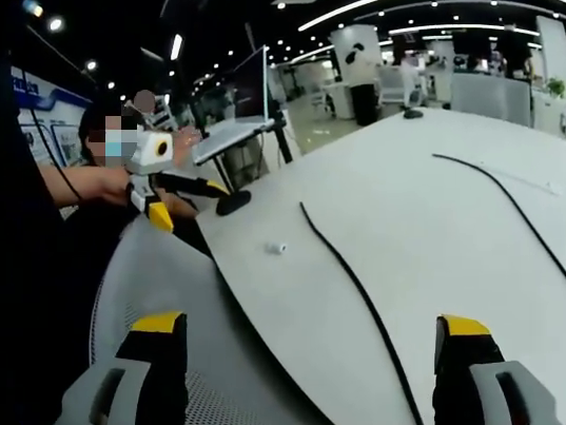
deeper of the gland seen at column 277, row 249 and pixel column 447, row 255: The gland seen at column 277, row 249.
deeper of pixel column 461, row 91 and pixel column 147, row 311: Pixel column 461, row 91.
farther item, pixel column 213, row 364 vs pixel column 316, row 111: Pixel column 316, row 111.
pixel column 343, row 30 z-depth: 433.3 centimetres.
pixel column 430, row 112 camera distance: 83.5 centimetres.
pixel column 461, row 91 → the gland seen at column 277, row 249 length: 117.8 centimetres.
pixel column 316, row 111 → pixel column 213, row 364 length: 524.5 centimetres.
